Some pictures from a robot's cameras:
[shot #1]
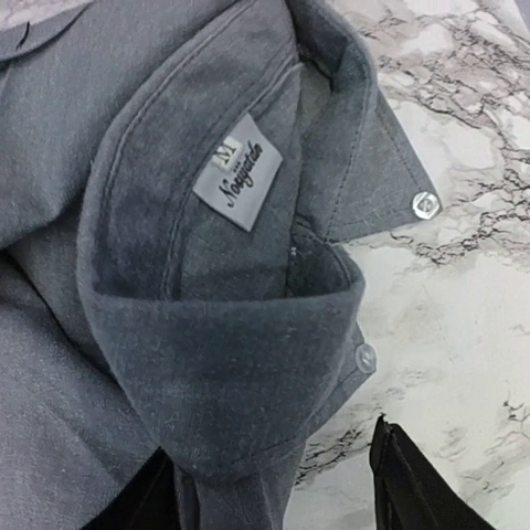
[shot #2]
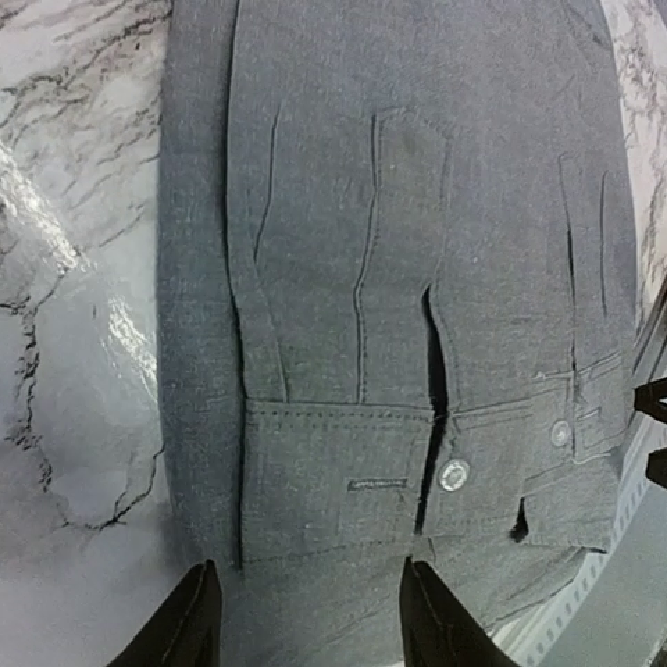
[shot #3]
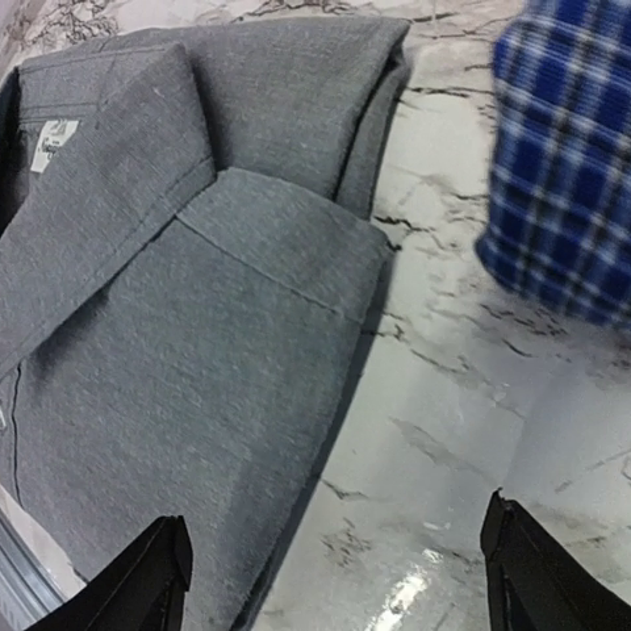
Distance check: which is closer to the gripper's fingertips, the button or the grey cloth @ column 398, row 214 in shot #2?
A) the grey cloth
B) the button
B
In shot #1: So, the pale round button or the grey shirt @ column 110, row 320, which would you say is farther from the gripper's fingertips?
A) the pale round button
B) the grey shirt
A
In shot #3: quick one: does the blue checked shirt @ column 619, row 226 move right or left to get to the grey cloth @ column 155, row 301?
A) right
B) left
B
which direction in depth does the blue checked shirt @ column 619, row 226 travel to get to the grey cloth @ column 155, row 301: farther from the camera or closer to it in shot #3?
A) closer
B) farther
B
